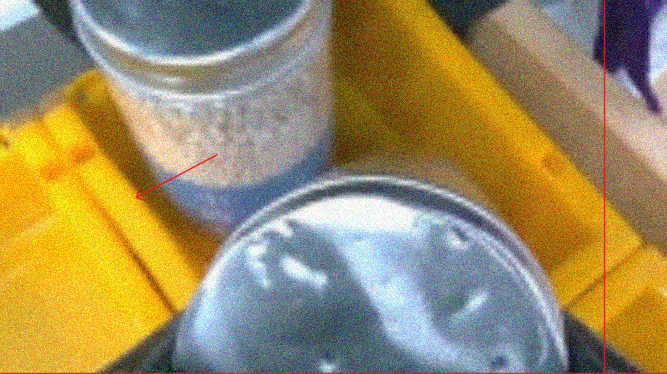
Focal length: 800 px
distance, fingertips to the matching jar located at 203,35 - 7cm
